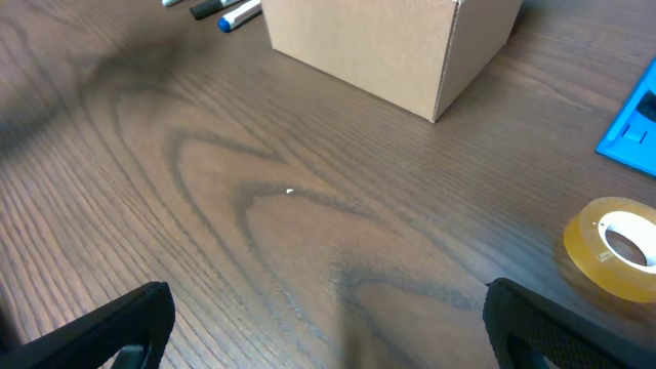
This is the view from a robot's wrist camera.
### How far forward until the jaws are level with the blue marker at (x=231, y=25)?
about 34.3 cm

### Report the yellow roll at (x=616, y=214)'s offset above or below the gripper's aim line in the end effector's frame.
down by 2.5 cm

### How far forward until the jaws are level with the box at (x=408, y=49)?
about 18.0 cm

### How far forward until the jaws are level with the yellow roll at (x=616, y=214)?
about 9.6 cm

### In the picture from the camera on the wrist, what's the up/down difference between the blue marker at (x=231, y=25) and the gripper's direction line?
up by 7.8 cm

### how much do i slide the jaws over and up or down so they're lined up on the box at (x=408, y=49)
right by 5.8 cm / up by 6.0 cm

